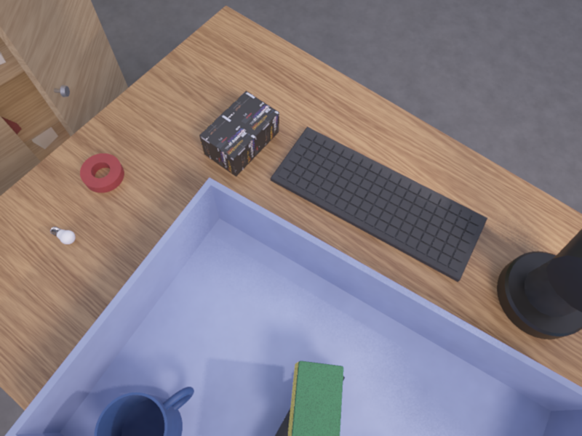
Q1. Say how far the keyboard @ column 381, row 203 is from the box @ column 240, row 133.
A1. about 26.9 cm

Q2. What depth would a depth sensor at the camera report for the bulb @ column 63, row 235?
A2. about 71.4 cm

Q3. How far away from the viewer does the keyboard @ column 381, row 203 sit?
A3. about 76.6 cm

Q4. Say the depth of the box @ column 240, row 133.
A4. about 76.2 cm

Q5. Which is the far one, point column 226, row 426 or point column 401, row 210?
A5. point column 401, row 210

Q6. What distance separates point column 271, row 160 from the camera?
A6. about 81.3 cm

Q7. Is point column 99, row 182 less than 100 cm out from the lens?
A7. yes

